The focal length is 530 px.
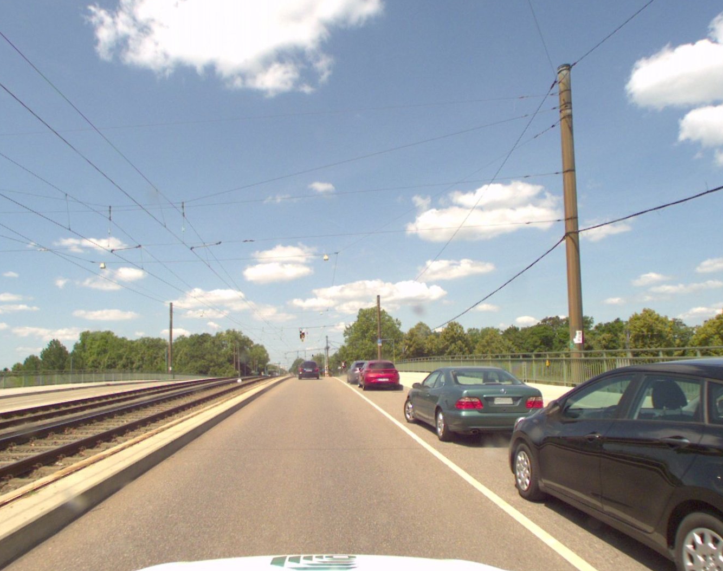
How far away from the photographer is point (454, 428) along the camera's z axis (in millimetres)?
8971

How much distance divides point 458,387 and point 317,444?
2.67 metres

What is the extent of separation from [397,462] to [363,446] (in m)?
1.51

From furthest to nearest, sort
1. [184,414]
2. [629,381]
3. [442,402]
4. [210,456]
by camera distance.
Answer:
[184,414] > [442,402] > [210,456] > [629,381]

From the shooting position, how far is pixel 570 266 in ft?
64.9

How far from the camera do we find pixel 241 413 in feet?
46.5

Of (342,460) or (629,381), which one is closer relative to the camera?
(629,381)

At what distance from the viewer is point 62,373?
133 feet

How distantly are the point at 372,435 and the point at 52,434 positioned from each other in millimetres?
6290

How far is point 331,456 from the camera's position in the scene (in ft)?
25.8

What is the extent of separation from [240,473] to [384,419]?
6656 millimetres

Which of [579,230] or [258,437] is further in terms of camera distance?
[579,230]

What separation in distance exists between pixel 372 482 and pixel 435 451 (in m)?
2.52

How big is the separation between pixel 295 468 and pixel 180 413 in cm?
757

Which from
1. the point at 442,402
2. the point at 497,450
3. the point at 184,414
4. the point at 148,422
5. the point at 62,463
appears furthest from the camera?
the point at 184,414

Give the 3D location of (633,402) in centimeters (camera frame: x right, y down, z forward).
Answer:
(207, 91, 422)

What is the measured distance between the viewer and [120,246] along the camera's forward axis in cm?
1881

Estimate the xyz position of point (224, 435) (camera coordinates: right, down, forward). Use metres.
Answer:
(-2.78, 2.96, 10.02)

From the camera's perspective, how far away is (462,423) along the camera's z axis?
8870mm

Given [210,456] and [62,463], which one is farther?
[210,456]

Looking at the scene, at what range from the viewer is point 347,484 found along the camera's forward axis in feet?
20.3

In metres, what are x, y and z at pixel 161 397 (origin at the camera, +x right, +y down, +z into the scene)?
(-7.60, 4.16, 18.79)

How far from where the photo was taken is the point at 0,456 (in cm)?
728
